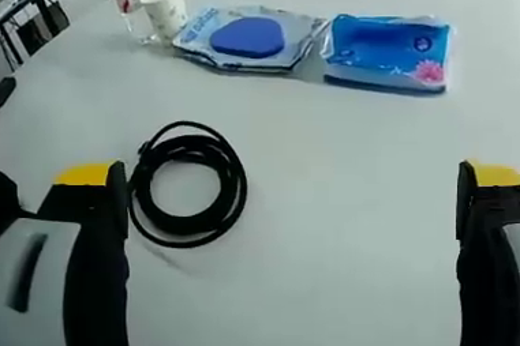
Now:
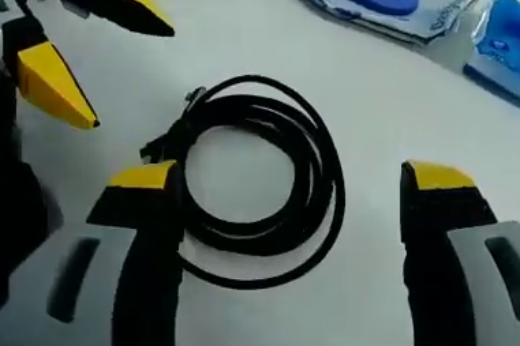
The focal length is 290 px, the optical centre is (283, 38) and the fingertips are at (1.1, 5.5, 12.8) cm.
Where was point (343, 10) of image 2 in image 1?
[229, 64]
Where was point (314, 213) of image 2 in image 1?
[229, 198]
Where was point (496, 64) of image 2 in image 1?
[344, 67]
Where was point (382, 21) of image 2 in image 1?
[258, 63]
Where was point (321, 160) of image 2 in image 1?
[231, 165]
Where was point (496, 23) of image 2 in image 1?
[340, 38]
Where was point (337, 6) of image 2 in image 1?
[225, 62]
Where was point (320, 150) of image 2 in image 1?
[230, 159]
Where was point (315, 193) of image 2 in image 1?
[230, 187]
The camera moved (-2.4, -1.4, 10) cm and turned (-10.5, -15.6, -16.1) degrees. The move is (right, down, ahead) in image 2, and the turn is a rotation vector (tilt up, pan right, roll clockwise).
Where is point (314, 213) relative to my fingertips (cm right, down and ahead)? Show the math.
Same point in image 1: (229, 198)
Lens distortion: large, but it has little effect on this depth
With the camera's turn undone = (229, 198) rotated by (10.5, 15.6, 16.1) degrees = (278, 123)
Parallax in y = 123 - 213 = -90 px
Pixels from centre = 123 - 38 = 85 px
Depth = (focal length * move down - pixels from centre * move ahead) / parallax = (290 * (-1.4) - 85 * 10) / (-90) = (-406 - 850) / (-90) = -1256 / (-90) = 14.0 cm
Right of the camera ~ 1.7 cm
Down from the camera ~ 9.8 cm
From the fingertips = (right, down, depth) - fingertips = (1.7, 9.8, 14.0) - (1.1, 5.5, 12.8) = (0.6, 4.3, 1.2) cm
Between the fingers? no
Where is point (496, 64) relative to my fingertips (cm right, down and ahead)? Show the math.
Same point in image 1: (344, 67)
Lens distortion: too large to triangulate
Estimated depth ~ 18.2 cm
Right of the camera ~ 16.7 cm
Down from the camera ~ 2.0 cm
From the fingertips = (right, down, depth) - fingertips = (16.7, 2.0, 18.2) - (1.1, 5.5, 12.8) = (15.6, -3.5, 5.4) cm
Between the fingers? no
